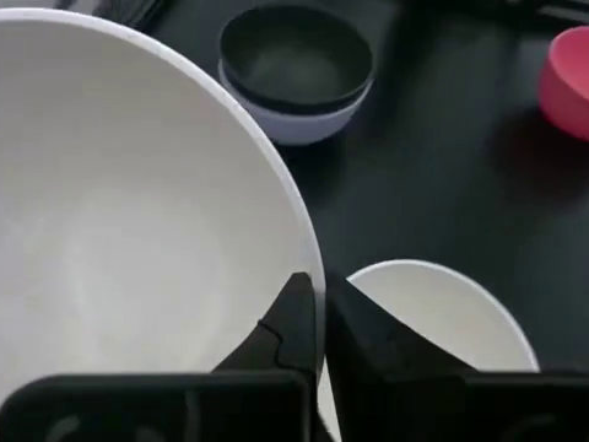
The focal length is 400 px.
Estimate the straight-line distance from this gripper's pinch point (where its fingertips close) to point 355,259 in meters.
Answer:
0.273

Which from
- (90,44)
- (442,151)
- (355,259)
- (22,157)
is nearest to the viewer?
(90,44)

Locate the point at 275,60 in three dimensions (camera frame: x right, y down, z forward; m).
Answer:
(-0.021, -0.177, 0.439)

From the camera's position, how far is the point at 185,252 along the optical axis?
0.143 metres

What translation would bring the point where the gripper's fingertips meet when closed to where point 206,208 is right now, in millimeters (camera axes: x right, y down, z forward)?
(-37, -25, 27)

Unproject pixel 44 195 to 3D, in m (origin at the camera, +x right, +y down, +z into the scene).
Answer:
(-0.091, -0.009, 0.141)

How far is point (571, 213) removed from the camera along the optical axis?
0.426 meters

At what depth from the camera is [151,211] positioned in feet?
0.473

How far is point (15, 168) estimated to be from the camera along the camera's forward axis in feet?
0.442

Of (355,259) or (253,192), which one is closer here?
(253,192)

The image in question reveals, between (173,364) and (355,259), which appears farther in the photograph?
(355,259)

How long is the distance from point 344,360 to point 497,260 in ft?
1.191

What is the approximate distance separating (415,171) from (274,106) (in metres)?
0.174

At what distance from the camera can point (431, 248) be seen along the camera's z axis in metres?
0.391

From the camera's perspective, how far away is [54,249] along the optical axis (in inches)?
5.69

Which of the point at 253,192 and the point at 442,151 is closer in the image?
the point at 253,192

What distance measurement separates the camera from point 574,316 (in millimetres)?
366

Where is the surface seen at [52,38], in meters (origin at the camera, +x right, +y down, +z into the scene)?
(-0.067, -0.050, 0.107)

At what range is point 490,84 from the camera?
522mm

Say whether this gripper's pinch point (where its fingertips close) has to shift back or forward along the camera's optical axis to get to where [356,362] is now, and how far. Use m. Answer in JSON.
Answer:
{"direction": "back", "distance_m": 0.040}

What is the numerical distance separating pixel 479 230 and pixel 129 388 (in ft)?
1.385

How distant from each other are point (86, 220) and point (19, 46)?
0.061m

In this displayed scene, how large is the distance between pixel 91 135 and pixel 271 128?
26.1cm

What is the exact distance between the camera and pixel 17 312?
0.142 m

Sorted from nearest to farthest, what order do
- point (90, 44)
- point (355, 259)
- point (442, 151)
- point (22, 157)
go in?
point (90, 44) → point (22, 157) → point (355, 259) → point (442, 151)

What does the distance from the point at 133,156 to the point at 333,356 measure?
96 mm

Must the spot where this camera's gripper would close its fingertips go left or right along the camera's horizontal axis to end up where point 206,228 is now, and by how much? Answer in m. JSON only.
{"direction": "left", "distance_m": 0.038}
